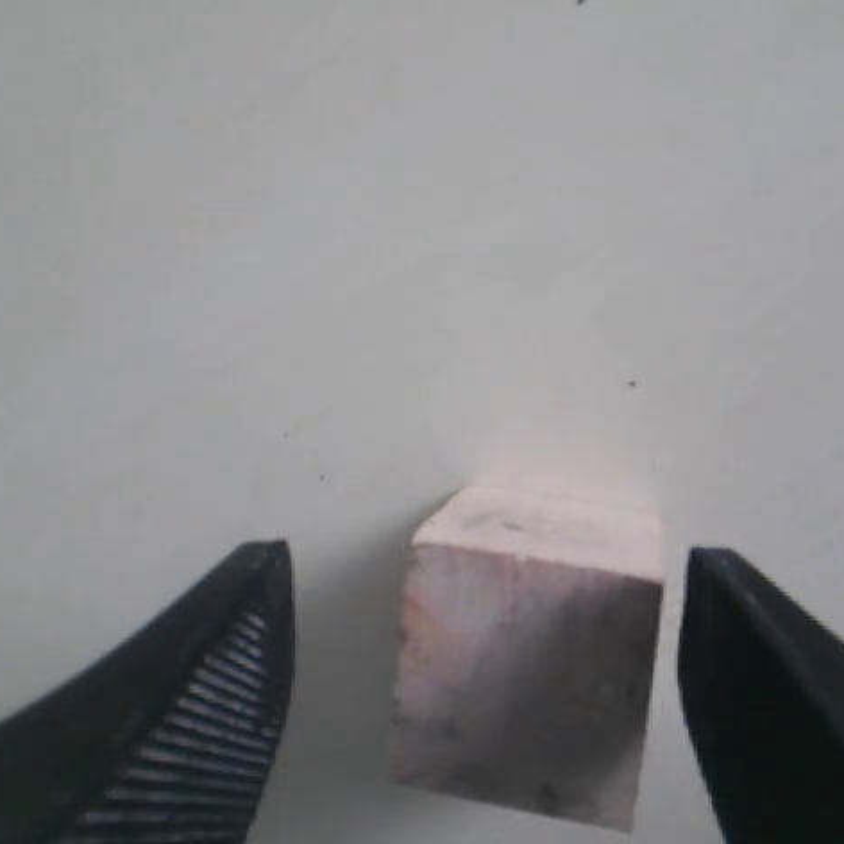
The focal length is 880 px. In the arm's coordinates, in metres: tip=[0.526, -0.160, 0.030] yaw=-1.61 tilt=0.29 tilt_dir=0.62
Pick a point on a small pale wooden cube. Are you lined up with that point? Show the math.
Small pale wooden cube: pixel (531, 598)
Going straight down, the gripper lands at: (503, 598)
Offset right in the image ≈ 0.004 m
Offset up in the image ≈ 0.000 m
Image right, in the arm's axes = (cos(yaw), sin(yaw)) = (cos(-1.61), sin(-1.61)) = (-0.039, -0.999)
Image up, in the arm's axes = (-sin(yaw), cos(yaw)) = (0.999, -0.039)
Move = offset right * image right + offset up * image up = 0.004 * (-0.039, -0.999) + 0.000 * (0.999, -0.039) = (0.000, -0.004) m
Target = tip + move = (0.526, -0.160) + (0.000, -0.004) = (0.526, -0.164) m
Length of the move = sqrt(0.000^2 + (-0.004)^2) = 0.004 m
Lined up (within 0.02 m)? 0.004 < 0.02, so yes
